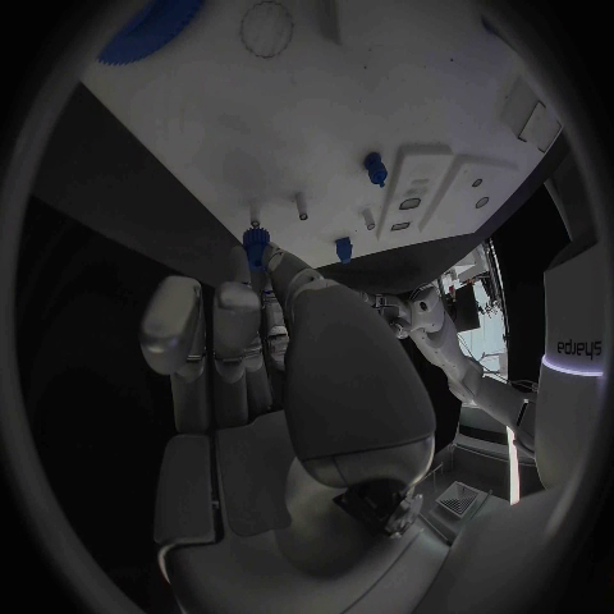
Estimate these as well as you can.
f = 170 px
Estimate how far from the lens the surface at <408, 161> is. Report lengths in centimeters. Format: JSON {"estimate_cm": 10.1}
Which of the surface at <195, 252> or the surface at <237, 145> is the shorter distance from the camera? Format: JSON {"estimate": "surface at <237, 145>"}
Quick one: the surface at <221, 163> nearer the lens than the surface at <157, 241>? Format: JSON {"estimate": true}
camera distance: the surface at <415, 223> less than the surface at <166, 206>? Format: JSON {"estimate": false}
Estimate the true distance between the surface at <195, 252> and the surface at <157, 241>. Report lengths in centimeters. Format: JSON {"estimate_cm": 4.6}
Quick check: how far is the surface at <166, 206> from the surface at <237, 145>? Report lengths in centimeters. Format: JSON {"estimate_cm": 8.0}
